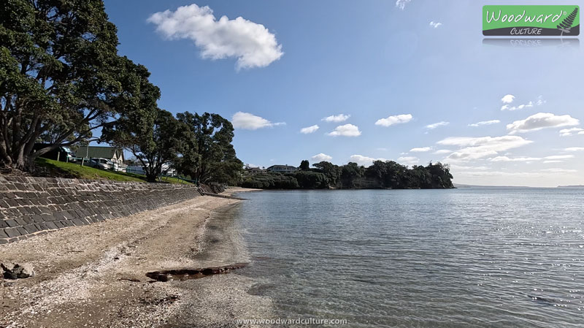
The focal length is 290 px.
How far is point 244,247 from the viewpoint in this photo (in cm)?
1385

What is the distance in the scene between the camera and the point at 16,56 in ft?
55.8

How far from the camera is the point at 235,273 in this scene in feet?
30.7

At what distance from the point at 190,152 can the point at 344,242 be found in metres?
38.6

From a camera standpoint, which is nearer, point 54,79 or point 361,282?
point 361,282

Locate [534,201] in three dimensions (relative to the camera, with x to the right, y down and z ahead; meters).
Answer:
(54.53, 8.53, 64.31)

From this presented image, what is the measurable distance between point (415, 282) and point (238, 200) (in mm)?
48105

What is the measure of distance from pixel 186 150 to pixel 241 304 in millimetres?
43246

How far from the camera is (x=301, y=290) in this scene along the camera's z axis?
805cm

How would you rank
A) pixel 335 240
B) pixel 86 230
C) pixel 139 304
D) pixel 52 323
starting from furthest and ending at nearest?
1. pixel 335 240
2. pixel 86 230
3. pixel 139 304
4. pixel 52 323

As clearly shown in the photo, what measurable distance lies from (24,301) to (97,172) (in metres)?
27.8

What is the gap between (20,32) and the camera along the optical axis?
16016mm

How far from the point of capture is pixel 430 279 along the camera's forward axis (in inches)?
370

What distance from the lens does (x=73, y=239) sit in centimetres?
1122

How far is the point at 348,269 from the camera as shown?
10289 millimetres

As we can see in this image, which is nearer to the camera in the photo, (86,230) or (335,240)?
(86,230)

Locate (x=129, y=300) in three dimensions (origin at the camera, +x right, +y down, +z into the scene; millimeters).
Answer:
(-3604, 3029, 6352)

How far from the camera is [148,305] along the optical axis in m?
6.18

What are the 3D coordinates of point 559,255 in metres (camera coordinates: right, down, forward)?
(12.27, 4.19, 13.13)

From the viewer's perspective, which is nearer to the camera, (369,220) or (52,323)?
(52,323)

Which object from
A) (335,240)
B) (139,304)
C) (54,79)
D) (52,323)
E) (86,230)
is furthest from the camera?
(54,79)

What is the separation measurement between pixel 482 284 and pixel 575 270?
192 inches

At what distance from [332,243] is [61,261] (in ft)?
37.3
